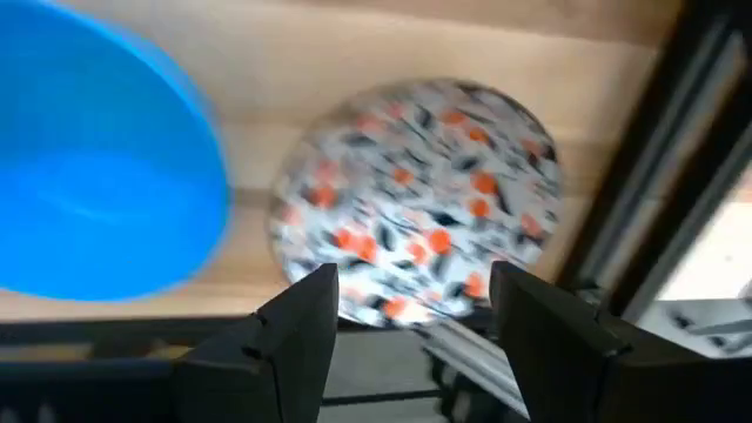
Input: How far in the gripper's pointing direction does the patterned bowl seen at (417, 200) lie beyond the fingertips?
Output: The patterned bowl seen at (417, 200): 0.081 m.
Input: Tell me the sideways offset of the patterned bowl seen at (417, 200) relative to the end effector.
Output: Something like 0.007 m right.
